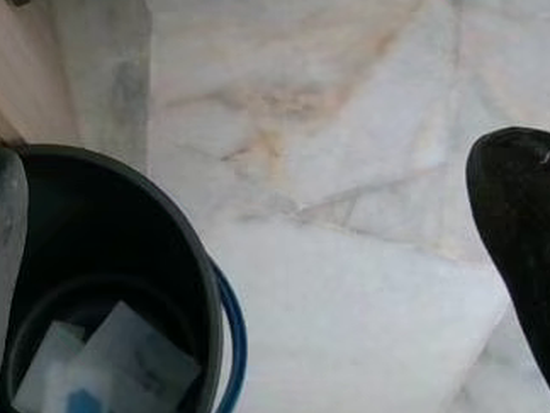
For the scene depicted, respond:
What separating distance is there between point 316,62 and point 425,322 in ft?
1.126

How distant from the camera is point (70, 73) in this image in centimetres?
87.1

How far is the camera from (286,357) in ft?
2.514

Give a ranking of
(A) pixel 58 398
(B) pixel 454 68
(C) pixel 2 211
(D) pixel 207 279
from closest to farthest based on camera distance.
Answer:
1. (C) pixel 2 211
2. (D) pixel 207 279
3. (A) pixel 58 398
4. (B) pixel 454 68

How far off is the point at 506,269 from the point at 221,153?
759mm

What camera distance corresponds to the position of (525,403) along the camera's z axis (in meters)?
0.752

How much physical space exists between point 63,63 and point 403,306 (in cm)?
51.5

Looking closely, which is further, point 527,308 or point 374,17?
point 374,17

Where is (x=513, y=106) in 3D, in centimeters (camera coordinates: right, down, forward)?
(28.4, -12.2, 86.0)

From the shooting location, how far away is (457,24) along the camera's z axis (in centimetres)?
89.1

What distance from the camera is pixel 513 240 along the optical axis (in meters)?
0.094

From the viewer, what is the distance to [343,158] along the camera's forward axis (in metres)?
0.841

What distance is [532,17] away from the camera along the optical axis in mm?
893

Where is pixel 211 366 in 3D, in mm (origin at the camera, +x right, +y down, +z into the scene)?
(-47, 112, 489)

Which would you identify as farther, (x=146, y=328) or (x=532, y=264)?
(x=146, y=328)

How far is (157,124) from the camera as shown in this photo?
2.810 feet

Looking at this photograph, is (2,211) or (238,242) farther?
(238,242)

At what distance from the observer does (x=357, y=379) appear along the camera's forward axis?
75.9 centimetres

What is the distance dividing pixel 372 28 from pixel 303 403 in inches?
18.52

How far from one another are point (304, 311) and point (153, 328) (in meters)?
0.170

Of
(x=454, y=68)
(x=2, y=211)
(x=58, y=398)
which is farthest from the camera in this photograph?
(x=454, y=68)

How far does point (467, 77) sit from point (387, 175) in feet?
0.542

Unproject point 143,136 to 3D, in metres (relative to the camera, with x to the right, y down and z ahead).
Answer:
(-0.168, -0.088, 0.852)
